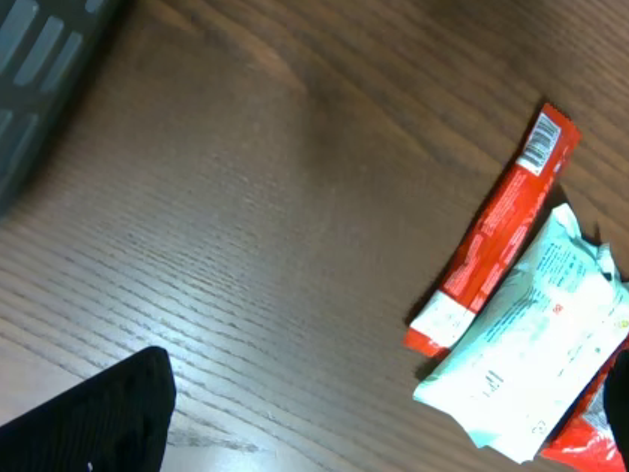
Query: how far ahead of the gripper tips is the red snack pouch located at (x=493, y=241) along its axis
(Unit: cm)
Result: About 16.1 cm.
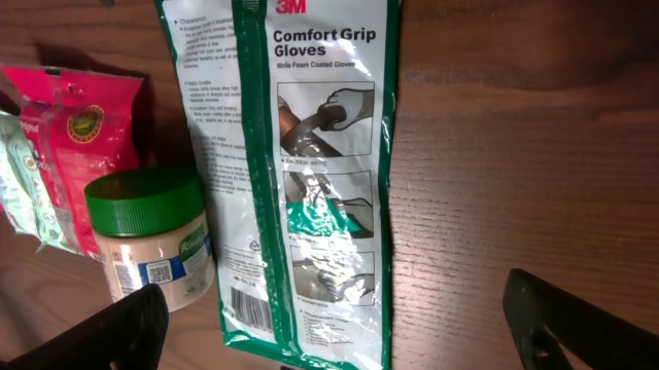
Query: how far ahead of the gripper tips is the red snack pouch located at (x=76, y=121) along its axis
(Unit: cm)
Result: About 14.8 cm.
